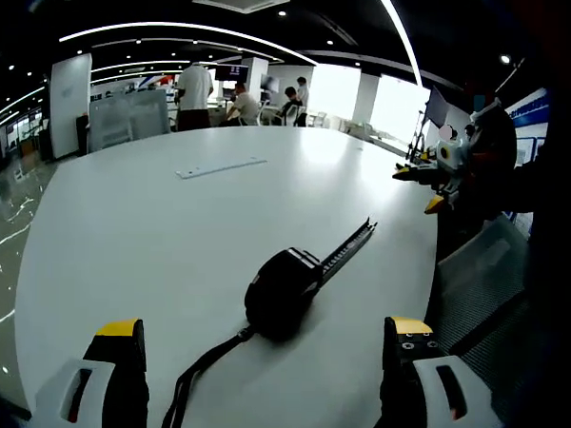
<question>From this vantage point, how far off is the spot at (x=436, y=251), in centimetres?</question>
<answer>About 40.2 cm</answer>
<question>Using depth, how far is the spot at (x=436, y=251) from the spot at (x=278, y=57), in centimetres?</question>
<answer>About 679.0 cm</answer>
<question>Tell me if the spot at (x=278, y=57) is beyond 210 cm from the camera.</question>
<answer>Yes</answer>
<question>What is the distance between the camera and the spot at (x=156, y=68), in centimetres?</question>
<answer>About 423.9 cm</answer>
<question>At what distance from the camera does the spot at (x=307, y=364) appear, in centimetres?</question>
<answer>About 17.0 cm</answer>
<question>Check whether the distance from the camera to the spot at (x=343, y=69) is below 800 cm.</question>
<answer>Yes</answer>
